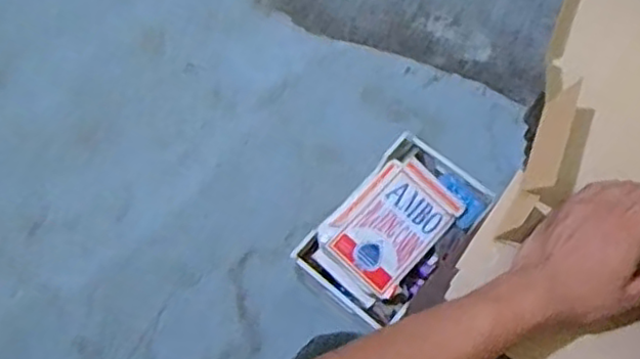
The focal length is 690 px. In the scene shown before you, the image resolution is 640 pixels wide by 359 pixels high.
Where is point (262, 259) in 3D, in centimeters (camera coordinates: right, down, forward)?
(-10.1, 14.1, 120.7)

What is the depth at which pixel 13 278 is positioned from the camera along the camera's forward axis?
1262 millimetres

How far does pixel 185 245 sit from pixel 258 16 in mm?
488

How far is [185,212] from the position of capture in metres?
1.265

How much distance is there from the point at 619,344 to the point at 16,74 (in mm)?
1292

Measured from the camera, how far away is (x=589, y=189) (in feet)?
1.793

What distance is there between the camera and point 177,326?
1.181 metres

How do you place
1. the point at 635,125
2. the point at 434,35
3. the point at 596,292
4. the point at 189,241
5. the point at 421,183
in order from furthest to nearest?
1. the point at 434,35
2. the point at 189,241
3. the point at 421,183
4. the point at 635,125
5. the point at 596,292

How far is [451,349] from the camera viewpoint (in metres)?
0.455

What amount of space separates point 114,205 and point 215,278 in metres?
0.250

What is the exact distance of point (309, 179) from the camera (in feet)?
4.068

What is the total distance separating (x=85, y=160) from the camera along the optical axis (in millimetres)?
1332

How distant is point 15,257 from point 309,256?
0.569 metres

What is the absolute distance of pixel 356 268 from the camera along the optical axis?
106.9cm

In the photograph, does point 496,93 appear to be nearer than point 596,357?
No

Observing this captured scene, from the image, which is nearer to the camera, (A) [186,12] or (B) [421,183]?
(B) [421,183]

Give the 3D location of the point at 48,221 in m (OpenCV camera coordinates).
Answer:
(-0.506, 0.079, 1.296)

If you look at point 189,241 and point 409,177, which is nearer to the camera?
point 409,177

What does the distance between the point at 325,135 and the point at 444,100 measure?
0.239 meters

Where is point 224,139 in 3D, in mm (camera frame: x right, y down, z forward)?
(-180, -75, 1310)

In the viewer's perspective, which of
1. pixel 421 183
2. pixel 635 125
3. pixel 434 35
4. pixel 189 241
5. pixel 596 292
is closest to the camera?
pixel 596 292

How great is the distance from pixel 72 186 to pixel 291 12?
545 mm

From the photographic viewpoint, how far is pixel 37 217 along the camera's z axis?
1.299 meters
